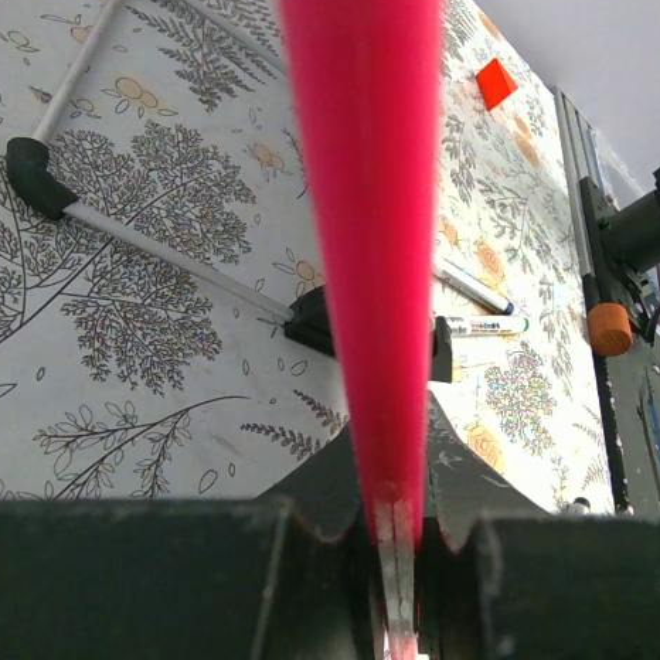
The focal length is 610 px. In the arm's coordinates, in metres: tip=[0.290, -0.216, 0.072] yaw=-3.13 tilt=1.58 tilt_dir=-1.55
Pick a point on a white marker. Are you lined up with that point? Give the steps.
White marker: pixel (482, 326)
Where the gripper would land if it went straight down: (252, 491)
Offset right in the picture: about 0.117 m
Offset up in the picture: about 0.135 m
Picture right, in the arm's axes = (cos(yaw), sin(yaw)) = (cos(-3.13), sin(-3.13)) = (-1.000, -0.012)
Picture up, in the arm's axes = (-sin(yaw), cos(yaw)) = (0.012, -1.000)
Move = offset right * picture right + offset up * picture up = 0.117 * (-1.000, -0.012) + 0.135 * (0.012, -1.000) = (-0.115, -0.136) m
New position = tip + move = (0.290, -0.216) + (-0.115, -0.136) = (0.175, -0.352) m
Length of the move = sqrt((-0.115)^2 + (-0.136)^2) = 0.178 m
Lined up (within 0.02 m)? 0.178 >= 0.02, so no
